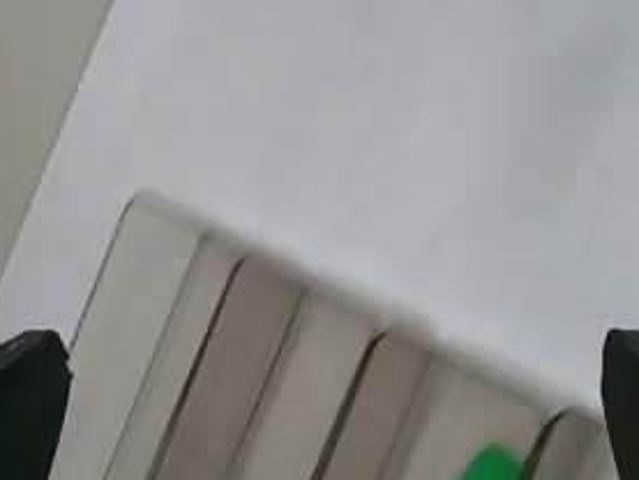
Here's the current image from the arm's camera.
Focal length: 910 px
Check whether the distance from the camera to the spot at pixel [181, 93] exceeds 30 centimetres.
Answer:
yes
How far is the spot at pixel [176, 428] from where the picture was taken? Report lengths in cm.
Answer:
Roughly 48.5 centimetres from the viewpoint.
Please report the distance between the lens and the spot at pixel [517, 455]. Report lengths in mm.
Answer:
Depth: 382 millimetres.
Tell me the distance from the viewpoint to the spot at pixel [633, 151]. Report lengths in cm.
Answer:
Looks like 37.8 centimetres.
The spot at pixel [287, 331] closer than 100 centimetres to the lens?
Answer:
yes
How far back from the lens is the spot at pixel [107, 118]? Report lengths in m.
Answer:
I'd estimate 0.553 metres.
